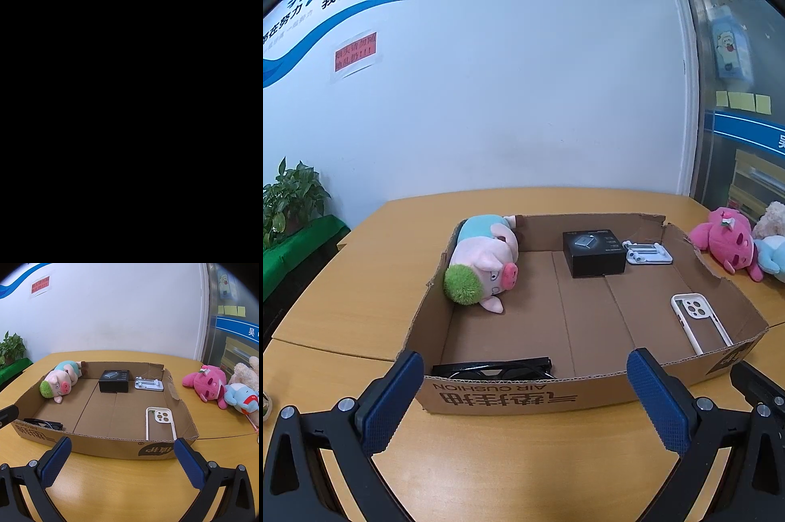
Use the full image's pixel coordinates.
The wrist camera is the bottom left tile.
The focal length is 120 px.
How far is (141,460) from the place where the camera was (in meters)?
0.233

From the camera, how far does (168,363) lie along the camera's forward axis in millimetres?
756

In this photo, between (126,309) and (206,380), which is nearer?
(206,380)

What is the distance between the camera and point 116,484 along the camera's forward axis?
0.184m

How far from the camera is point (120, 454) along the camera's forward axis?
213 mm

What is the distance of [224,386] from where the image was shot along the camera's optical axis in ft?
1.345

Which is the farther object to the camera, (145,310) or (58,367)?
(145,310)

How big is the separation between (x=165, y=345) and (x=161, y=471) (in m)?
0.898

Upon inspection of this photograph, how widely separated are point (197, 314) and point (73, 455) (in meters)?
1.143

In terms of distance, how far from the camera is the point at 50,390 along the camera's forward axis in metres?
0.334

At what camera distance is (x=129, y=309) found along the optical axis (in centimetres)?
74.9

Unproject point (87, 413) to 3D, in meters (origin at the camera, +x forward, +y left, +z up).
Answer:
(0.335, 0.122, -0.060)

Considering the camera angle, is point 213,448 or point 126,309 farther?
point 126,309

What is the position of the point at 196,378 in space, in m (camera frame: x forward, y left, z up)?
(0.446, -0.276, 0.062)

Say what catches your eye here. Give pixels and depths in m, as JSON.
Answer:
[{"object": "wooden table", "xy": [121, 478], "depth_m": 0.196}]

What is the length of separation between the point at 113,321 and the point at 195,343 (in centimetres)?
68.2

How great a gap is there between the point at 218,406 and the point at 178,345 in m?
0.654

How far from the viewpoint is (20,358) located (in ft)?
2.809
